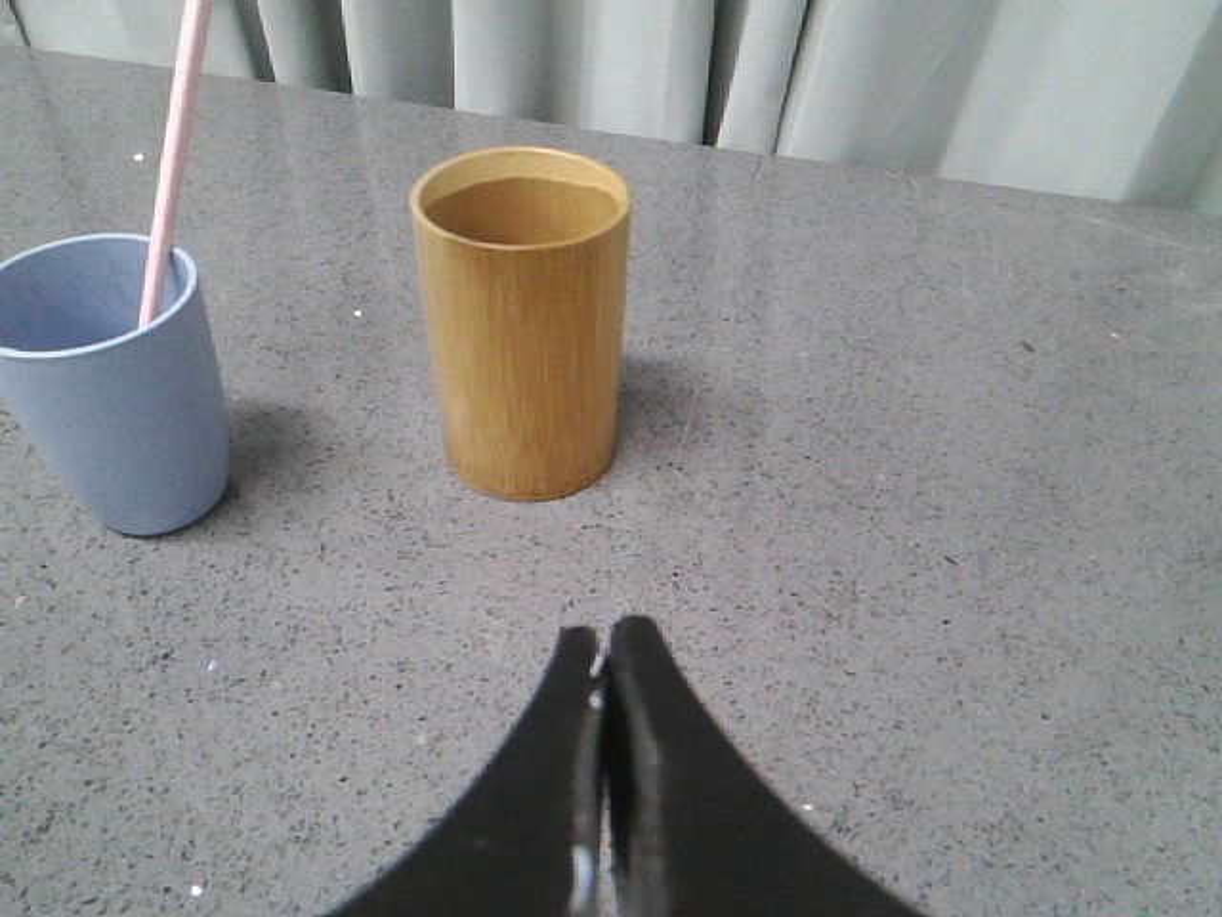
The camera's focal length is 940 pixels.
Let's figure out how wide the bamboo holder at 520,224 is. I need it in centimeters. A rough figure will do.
Best guess: 8 cm.
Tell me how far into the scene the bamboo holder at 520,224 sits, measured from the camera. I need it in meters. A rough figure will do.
It's 0.39 m away.
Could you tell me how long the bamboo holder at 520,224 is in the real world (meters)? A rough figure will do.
Around 0.15 m long.
